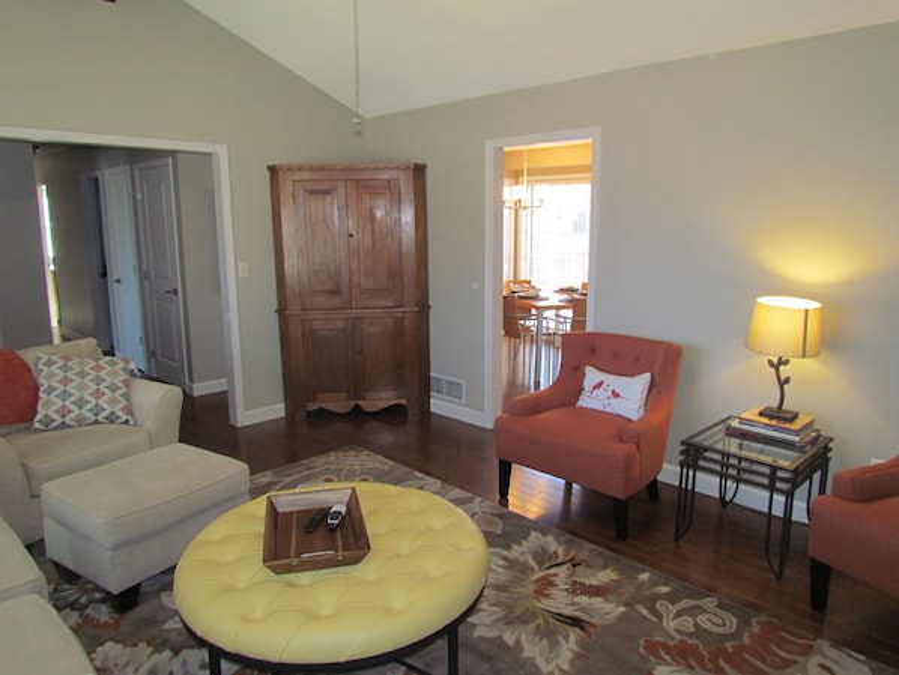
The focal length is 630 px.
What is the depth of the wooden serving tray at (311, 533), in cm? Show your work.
Endpoints: (264, 531), (367, 531)
Actual span: about 35.5 cm
Span in the image = 367 - 264 = 103 px
Depth = focal length * actual span / span in the image = 630 * 35.5 / 103 = 217.1 cm
